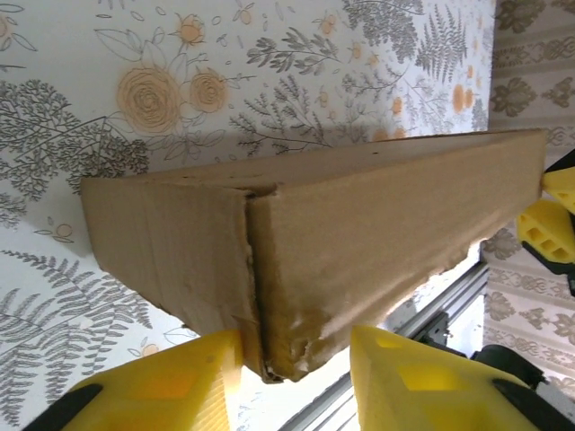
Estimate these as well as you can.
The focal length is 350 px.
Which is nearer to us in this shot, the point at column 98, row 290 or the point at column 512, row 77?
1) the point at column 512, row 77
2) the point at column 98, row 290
2
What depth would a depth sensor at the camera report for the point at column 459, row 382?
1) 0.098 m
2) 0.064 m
2
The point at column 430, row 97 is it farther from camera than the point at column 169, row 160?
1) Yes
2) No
1
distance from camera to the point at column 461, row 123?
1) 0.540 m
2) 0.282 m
1
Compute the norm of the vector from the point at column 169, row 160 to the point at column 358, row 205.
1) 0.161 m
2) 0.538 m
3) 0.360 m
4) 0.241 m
1
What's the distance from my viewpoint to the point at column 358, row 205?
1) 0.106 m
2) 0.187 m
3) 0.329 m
1
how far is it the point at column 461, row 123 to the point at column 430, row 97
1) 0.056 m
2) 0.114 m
2
